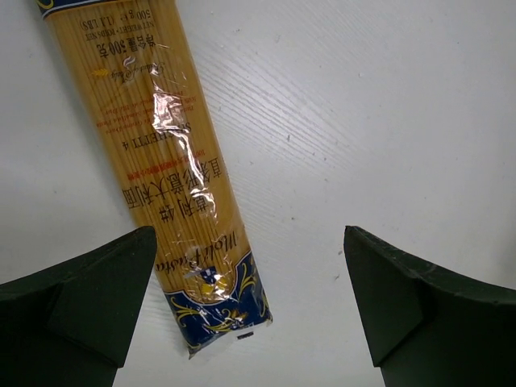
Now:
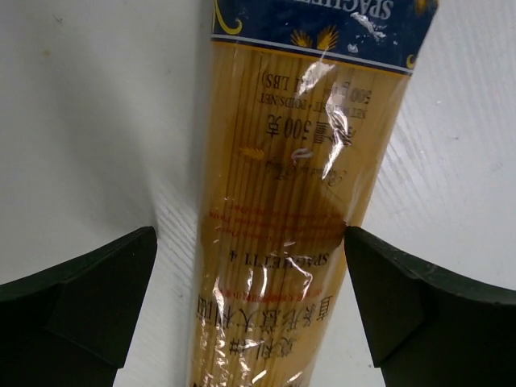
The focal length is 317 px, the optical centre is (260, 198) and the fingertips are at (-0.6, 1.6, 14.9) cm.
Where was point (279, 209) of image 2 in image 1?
[136, 100]
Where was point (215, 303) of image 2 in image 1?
[133, 187]
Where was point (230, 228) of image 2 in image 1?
[114, 127]
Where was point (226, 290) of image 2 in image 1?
[135, 173]
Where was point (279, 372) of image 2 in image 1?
[208, 223]
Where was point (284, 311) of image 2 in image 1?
[181, 172]
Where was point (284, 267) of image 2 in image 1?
[161, 138]
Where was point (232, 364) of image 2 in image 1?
[170, 231]
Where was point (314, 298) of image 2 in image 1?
[199, 158]
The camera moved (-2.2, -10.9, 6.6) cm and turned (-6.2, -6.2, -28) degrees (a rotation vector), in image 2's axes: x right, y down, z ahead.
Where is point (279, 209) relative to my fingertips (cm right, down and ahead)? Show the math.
In image 1: (136, 100)
Lens distortion: small
Corrected for the turn = (136, 100) rotated by (6.2, 6.2, 28) degrees = (237, 25)
Disparity in y = 25 − 209 = -184 px
Pixels from centre = 25 − 198 = -173 px
Depth = (focal length × move down − pixels from centre × move ahead) ÷ disparity = (317 × (-10.9) − (-173) × 6.6) ÷ (-184) = (-3455.3 − (-1141.8)) ÷ (-184) = -2313.5 ÷ (-184) = 12.6 cm
Right of the camera = (x − centre x) × depth ÷ focal length = (279 − 260) × 12.6 ÷ 317 = 0.8 cm
Down from the camera = (y − centre y) × depth ÷ focal length = (209 − 198) × 12.6 ÷ 317 = 0.4 cm
From the fingertips = (right, down, depth) − fingertips = (0.8, 0.4, 12.6) − (-0.6, 1.6, 14.9) = (1.4, -1.2, -2.3) cm
If I closed now, would that point be between the fingertips? no
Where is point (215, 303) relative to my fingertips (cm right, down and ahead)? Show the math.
In image 1: (133, 187)
Lens distortion: small
Corrected for the turn = (133, 187) rotated by (6.2, 6.2, 28) degrees = (196, 105)
Disparity in y = 105 − 303 = -198 px
Pixels from centre = 105 − 198 = -93 px
Depth = (focal length × move down − pixels from centre × move ahead) ÷ disparity = (317 × (-10.9) − (-93) × 6.6) ÷ (-198) = (-3455.3 − (-613.8)) ÷ (-198) = -2841.5 ÷ (-198) = 14.4 cm
Right of the camera = (x − centre x) × depth ÷ focal length = (215 − 260) × 14.4 ÷ 317 = -2.0 cm
Down from the camera = (y − centre y) × depth ÷ focal length = (303 − 198) × 14.4 ÷ 317 = 4.8 cm
From the fingertips = (right, down, depth) − fingertips = (-2.0, 4.8, 14.4) − (-0.6, 1.6, 14.9) = (-1.4, 3.2, -0.5) cm
If I closed now, would that point be between the fingertips? maybe
